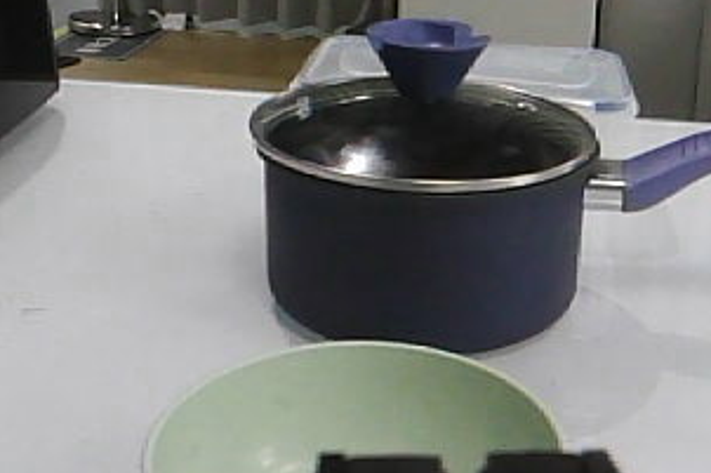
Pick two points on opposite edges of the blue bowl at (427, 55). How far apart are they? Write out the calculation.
Physical span ≈ 4.0 cm
Edges: (427, 20), (427, 102)
Span in pixels = 102 − 20 = 82 px
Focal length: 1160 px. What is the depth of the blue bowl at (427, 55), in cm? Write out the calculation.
Depth = focal length × physical span ÷ span in pixels = 1160 × 4.0 ÷ 82 = 56.6 cm
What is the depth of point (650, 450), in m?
0.48
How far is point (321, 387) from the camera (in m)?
0.44
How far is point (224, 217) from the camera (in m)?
0.69
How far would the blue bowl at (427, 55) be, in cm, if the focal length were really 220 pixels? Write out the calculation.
Depth = focal length × physical span ÷ span in pixels = 220 × 4.0 ÷ 82 = 10.7 cm
